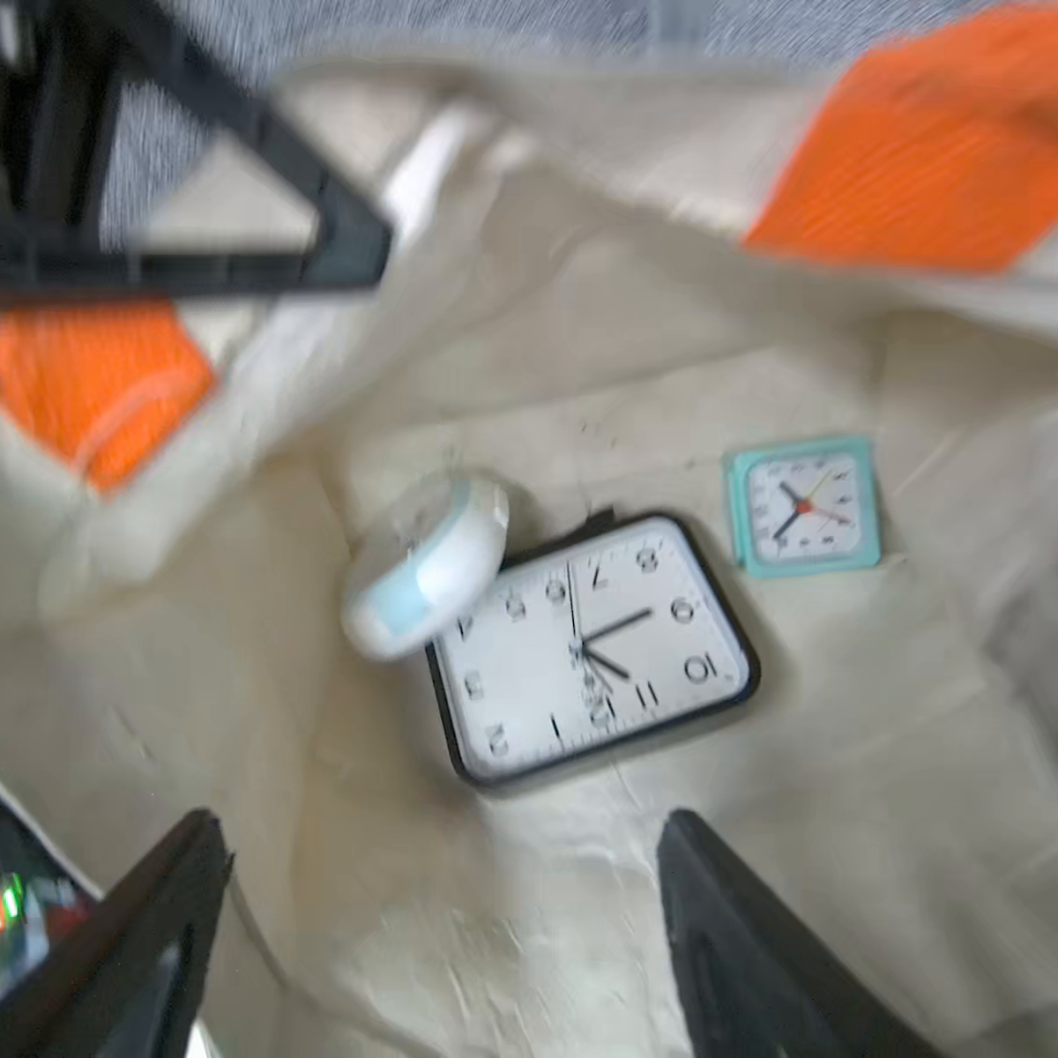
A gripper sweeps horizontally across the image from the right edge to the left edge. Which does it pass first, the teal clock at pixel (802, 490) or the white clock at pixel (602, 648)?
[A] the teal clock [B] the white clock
A

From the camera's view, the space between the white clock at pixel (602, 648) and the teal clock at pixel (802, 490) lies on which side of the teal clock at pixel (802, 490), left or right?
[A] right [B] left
B

